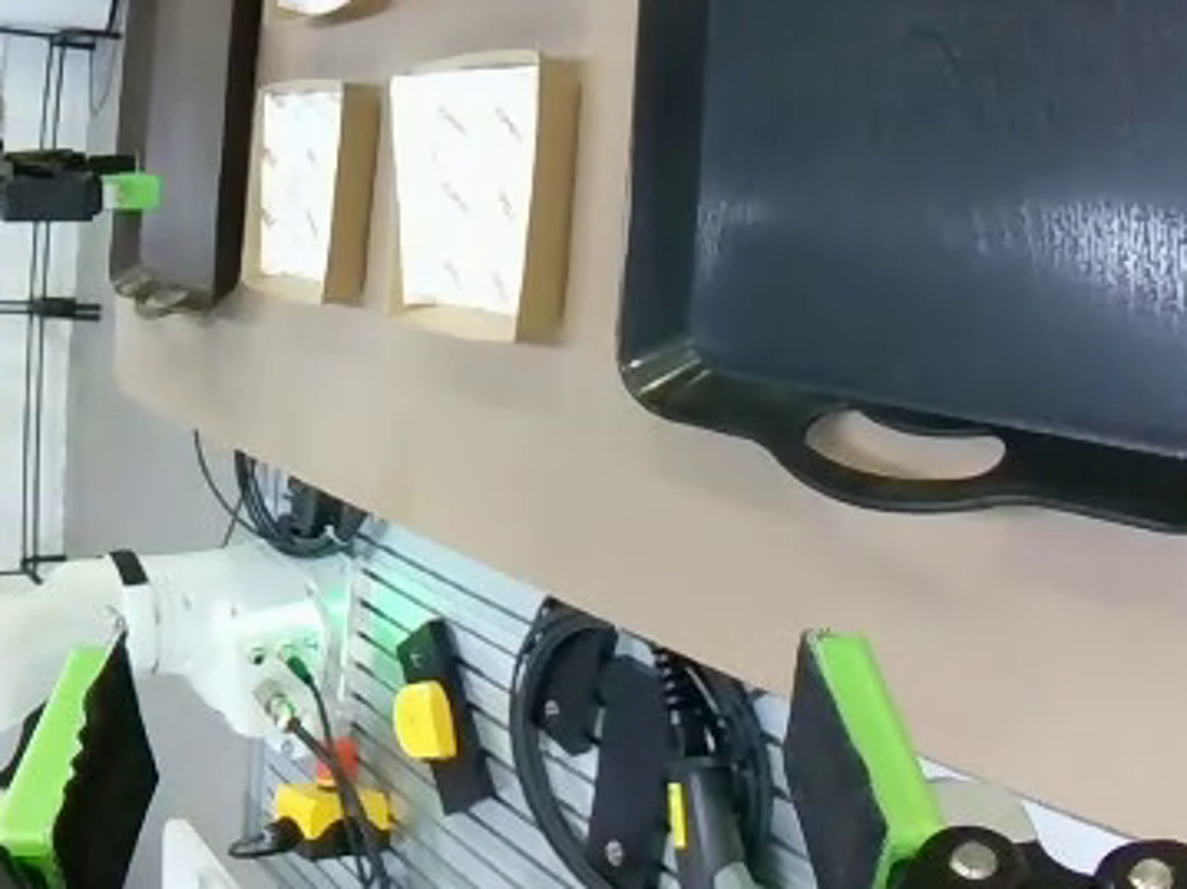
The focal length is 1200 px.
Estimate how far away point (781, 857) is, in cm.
63.2
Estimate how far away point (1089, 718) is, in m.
0.35
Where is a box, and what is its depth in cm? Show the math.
Pixel: (484, 123)
Opposite edges: (486, 57), (486, 338)
Size in the image = 338 − 57 = 281 px
Actual size ≈ 14.8 cm
Distance from the camera = focal length × actual size ÷ size in the image = 1200 × 14.8 ÷ 281 = 63.2 cm
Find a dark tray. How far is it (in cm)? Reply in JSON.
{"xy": [970, 44], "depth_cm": 39.1}
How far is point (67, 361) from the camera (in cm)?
415.5
